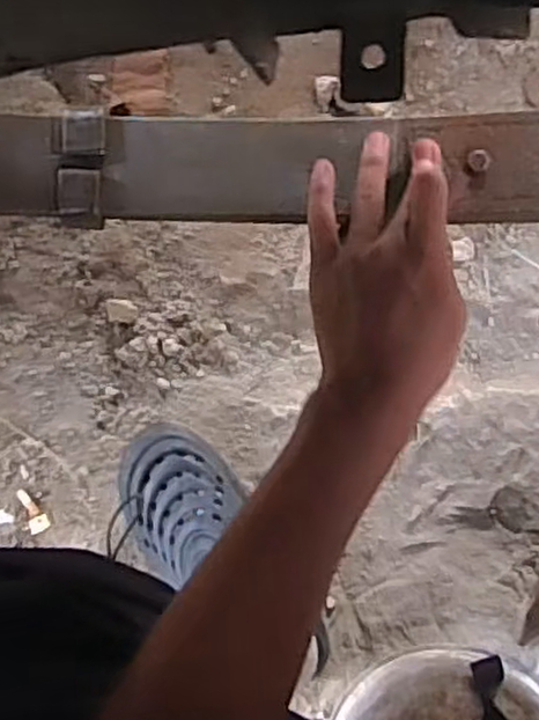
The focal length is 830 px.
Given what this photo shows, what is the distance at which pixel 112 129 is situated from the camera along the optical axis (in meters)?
0.543

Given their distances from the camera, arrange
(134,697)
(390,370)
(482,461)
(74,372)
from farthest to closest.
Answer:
(74,372) > (482,461) > (390,370) > (134,697)

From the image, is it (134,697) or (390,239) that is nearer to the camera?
(134,697)

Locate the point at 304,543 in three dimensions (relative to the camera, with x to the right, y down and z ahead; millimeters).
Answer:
(18, 96, 434)

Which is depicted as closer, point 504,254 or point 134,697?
point 134,697

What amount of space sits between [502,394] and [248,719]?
1.448 feet

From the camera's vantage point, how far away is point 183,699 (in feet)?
1.259

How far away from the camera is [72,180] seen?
1.778 feet

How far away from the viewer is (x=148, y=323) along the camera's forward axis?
80.8 cm

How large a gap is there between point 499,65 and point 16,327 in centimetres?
52.5

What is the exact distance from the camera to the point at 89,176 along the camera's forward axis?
0.544 m

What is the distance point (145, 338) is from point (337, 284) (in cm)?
36.8

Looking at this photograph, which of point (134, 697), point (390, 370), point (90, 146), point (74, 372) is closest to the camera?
point (134, 697)

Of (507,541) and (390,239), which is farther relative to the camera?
(507,541)

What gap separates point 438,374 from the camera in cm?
46.9

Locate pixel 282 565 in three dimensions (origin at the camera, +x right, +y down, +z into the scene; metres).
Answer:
(0.007, 0.106, 0.425)

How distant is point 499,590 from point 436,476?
12.0 centimetres

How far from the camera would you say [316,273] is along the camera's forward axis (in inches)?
19.45

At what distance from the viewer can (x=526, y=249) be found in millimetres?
754

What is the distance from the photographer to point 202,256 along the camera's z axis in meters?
0.801

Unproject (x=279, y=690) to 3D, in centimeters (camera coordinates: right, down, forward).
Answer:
(0.5, 16.5, 41.0)

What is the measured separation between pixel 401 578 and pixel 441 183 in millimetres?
420

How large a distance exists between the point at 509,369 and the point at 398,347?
329 millimetres
